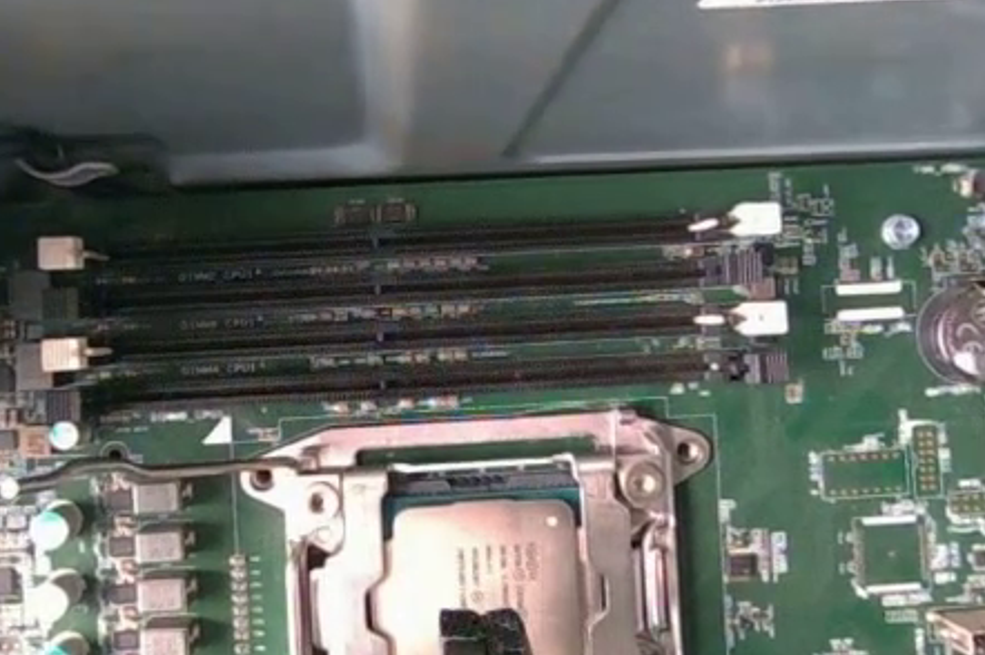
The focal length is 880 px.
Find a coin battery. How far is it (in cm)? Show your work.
Position in the image: (974, 330)
Endpoints: (972, 277), (972, 382)
Apparent size = 382 − 277 = 105 px
Physical size ≈ 2.3 cm
Depth = focal length × physical size ÷ apparent size = 880 × 2.3 ÷ 105 = 19.3 cm
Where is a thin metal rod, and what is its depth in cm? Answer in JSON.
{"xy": [141, 468], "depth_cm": 18.9}
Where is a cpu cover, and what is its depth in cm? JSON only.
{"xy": [654, 531], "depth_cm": 18.9}
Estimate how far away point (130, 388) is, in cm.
19.1
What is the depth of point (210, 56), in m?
0.123
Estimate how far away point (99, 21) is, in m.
0.108
